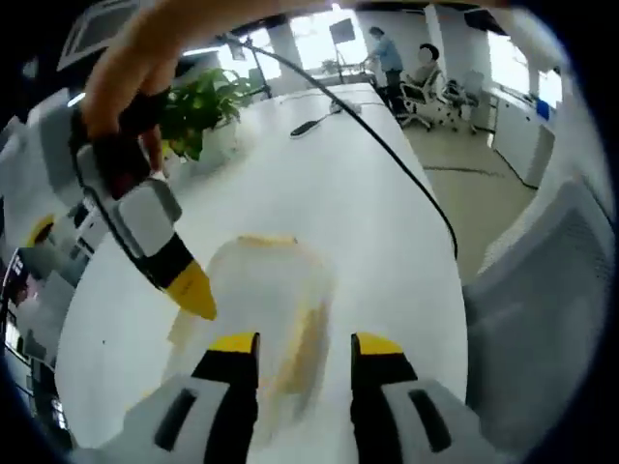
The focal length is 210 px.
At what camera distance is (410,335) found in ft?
0.529

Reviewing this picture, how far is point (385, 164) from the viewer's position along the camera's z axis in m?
0.350

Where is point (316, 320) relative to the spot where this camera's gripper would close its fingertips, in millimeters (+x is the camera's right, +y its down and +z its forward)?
(14, 32, 75)

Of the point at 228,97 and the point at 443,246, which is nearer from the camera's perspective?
the point at 443,246

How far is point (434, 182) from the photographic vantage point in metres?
1.341

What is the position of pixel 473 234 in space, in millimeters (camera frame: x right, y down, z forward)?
(1067, -37, 973)

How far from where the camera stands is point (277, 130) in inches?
25.68

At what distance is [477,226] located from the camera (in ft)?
3.271

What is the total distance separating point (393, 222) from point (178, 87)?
62.3 centimetres

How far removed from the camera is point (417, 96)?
1.469m

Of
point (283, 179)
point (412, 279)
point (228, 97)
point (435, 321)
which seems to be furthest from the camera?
point (228, 97)

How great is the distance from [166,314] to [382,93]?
2.745 meters

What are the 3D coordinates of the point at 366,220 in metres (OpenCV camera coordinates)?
(0.082, -0.026, 0.270)

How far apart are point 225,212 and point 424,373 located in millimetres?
397

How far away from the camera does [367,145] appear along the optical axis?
1.374 feet

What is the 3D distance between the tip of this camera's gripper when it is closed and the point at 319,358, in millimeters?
80

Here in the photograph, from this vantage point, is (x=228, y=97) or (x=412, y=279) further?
(x=228, y=97)

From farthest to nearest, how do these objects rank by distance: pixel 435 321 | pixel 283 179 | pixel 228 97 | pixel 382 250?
pixel 228 97
pixel 283 179
pixel 382 250
pixel 435 321

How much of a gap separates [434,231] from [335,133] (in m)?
0.402

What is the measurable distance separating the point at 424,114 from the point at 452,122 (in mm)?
424

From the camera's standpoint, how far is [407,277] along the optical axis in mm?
201

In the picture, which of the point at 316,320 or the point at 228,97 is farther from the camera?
the point at 228,97

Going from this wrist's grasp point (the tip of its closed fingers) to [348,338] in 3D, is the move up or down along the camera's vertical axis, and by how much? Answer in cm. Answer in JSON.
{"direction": "down", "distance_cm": 4.5}

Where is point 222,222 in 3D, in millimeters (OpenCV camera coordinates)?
(-151, -32, 352)

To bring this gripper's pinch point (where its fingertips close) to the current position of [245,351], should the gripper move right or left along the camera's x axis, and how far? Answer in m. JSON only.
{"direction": "left", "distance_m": 0.025}

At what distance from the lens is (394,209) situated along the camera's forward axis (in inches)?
10.69

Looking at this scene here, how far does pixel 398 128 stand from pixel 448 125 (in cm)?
256.5
